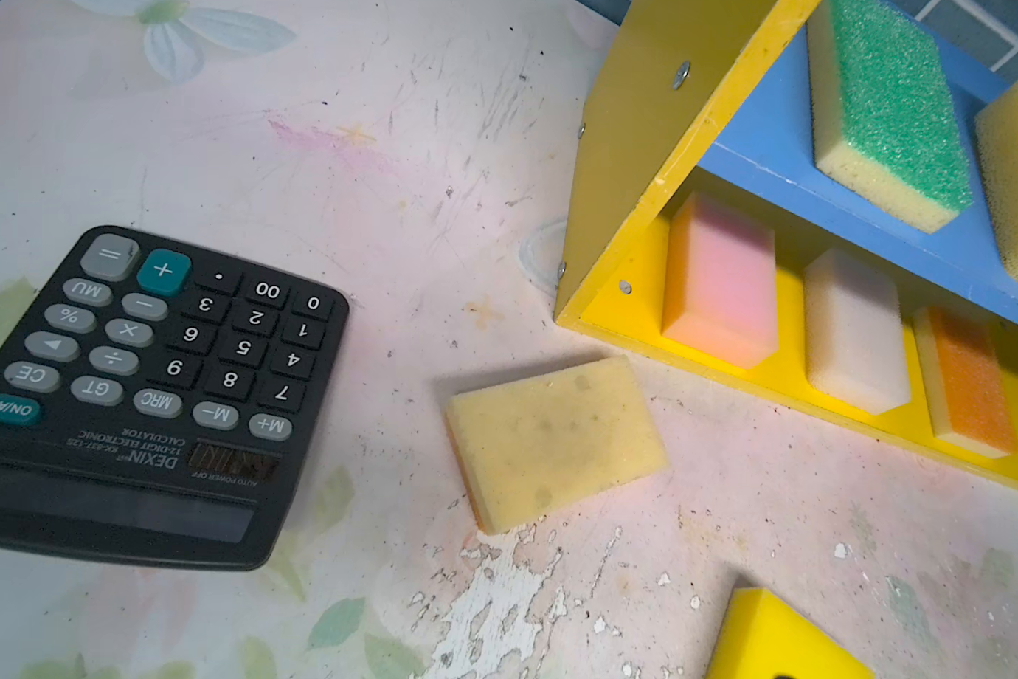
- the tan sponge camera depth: 27.4cm
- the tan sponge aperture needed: 6.9cm
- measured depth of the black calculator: 21.1cm
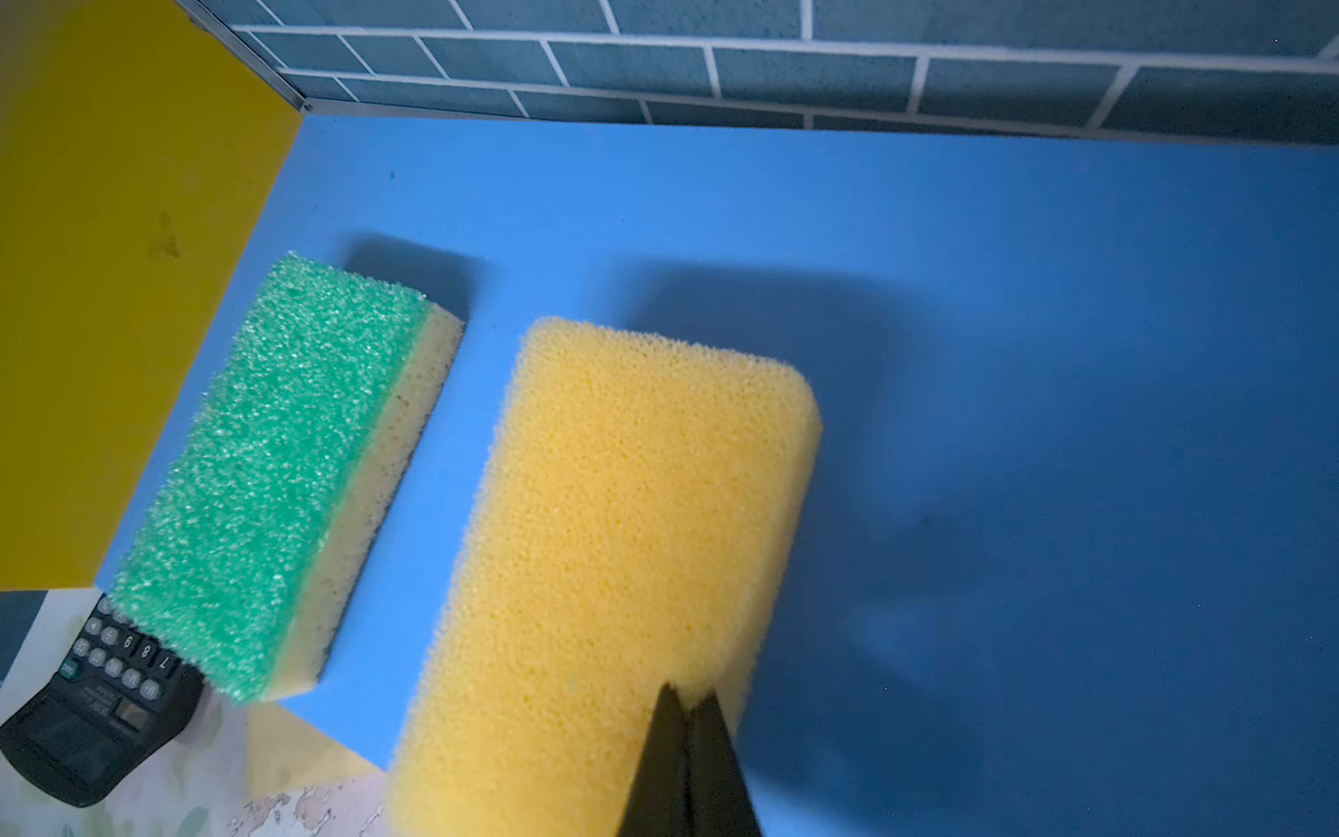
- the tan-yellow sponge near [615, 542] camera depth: 9.1cm
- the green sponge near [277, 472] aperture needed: 7.1cm
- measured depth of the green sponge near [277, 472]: 14.1cm
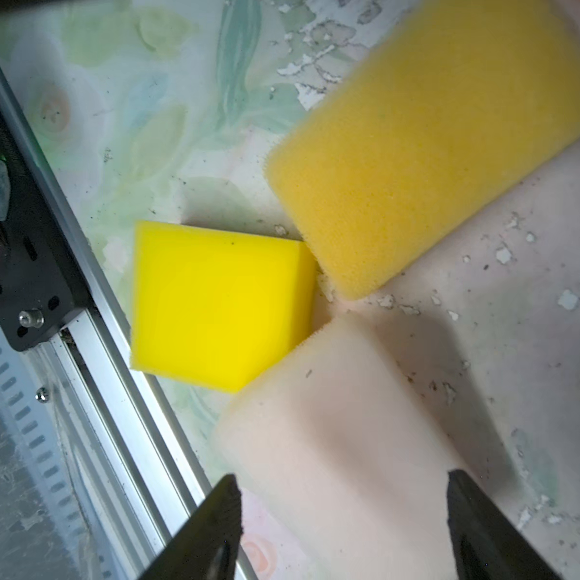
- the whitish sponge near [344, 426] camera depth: 13.1cm
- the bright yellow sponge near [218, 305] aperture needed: 8.8cm
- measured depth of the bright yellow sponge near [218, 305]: 14.9cm
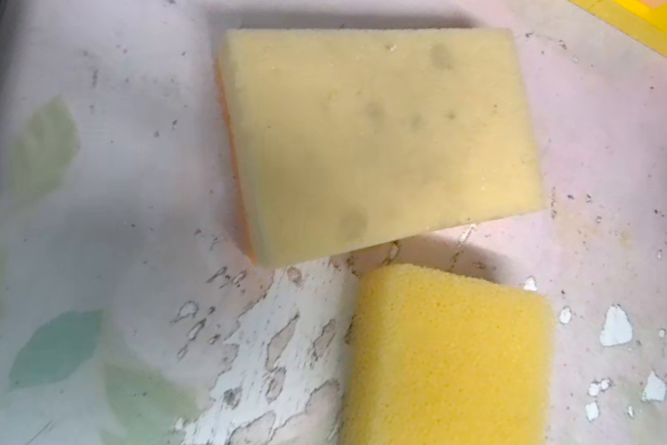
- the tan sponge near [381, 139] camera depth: 17.7cm
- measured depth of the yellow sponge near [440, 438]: 16.8cm
